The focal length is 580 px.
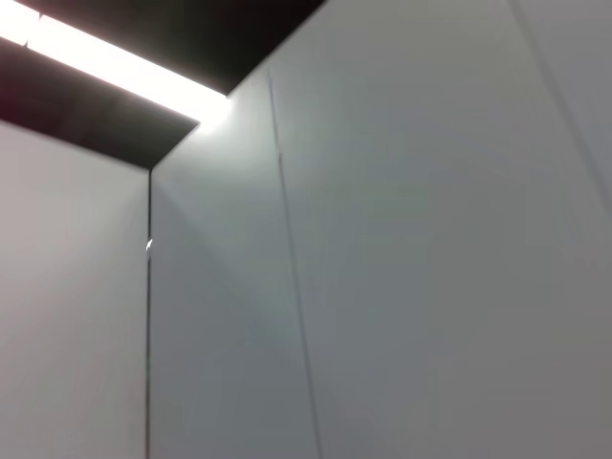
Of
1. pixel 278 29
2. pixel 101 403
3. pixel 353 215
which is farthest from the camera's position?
pixel 278 29

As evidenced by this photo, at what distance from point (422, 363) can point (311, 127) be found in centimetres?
34.9

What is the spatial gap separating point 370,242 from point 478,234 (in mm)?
148

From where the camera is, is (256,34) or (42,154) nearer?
(42,154)

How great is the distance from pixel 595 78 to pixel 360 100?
283 millimetres

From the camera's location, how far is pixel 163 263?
1046 millimetres

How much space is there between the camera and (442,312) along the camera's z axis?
0.548m

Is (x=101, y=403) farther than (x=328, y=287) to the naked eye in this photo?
Yes

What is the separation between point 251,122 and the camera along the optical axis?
2.925 ft

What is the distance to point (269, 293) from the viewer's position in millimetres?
785

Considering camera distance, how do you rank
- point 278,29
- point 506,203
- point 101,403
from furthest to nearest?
point 278,29 > point 101,403 > point 506,203

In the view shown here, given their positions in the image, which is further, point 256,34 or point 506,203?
point 256,34

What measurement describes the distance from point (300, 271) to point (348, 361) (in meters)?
0.146

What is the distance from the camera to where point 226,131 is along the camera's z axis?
0.954 m

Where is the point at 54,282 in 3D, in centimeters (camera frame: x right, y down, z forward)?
(-42.1, 8.5, 95.5)

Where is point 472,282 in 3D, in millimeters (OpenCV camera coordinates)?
(145, 47, 526)

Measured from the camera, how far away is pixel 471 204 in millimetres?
535

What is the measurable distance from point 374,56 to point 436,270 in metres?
0.278

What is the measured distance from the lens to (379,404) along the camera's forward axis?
1.932ft

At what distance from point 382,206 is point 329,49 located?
25.6 cm

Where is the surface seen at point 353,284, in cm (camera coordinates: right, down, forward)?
(4.6, 6.1, 65.7)

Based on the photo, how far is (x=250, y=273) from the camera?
828 millimetres

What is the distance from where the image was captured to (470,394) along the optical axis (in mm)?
509
